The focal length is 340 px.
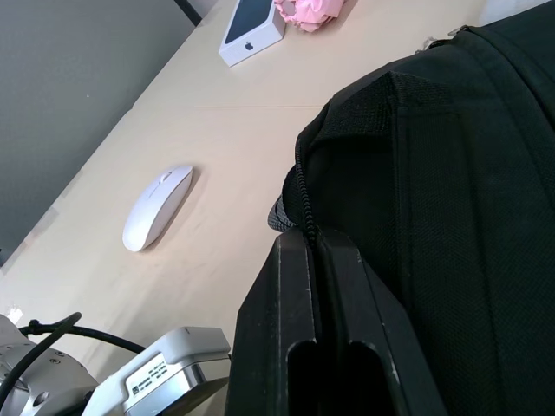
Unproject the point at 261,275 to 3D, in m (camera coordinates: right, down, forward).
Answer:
(-0.003, 0.015, 0.073)

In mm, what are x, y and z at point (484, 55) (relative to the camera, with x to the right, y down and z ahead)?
(85, -61, 137)

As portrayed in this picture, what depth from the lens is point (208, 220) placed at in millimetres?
308

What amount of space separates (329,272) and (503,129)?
0.09 meters

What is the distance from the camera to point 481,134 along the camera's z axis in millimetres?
109

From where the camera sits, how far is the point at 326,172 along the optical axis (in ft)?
0.38

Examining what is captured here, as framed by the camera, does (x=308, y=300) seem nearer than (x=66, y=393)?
Yes

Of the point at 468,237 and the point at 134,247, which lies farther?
the point at 134,247

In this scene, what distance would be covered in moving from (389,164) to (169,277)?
0.781 ft

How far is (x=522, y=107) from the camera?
0.11 m

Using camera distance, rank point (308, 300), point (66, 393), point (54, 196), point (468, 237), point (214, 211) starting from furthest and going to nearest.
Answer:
point (54, 196), point (214, 211), point (66, 393), point (468, 237), point (308, 300)

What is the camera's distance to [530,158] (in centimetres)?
10.3

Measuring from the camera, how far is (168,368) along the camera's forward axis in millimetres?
138

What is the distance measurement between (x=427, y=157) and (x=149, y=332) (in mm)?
246

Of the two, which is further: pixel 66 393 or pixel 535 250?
pixel 66 393

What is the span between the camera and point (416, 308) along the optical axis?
7.6 cm

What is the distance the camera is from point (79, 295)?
0.36 metres

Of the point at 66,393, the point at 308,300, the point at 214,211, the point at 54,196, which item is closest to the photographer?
the point at 308,300

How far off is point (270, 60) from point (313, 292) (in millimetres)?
413

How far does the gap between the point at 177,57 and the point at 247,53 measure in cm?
27.9

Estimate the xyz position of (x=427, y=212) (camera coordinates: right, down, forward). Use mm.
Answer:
(40, 2, 89)

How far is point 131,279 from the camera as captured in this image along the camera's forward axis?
323 millimetres

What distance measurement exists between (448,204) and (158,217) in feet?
0.99
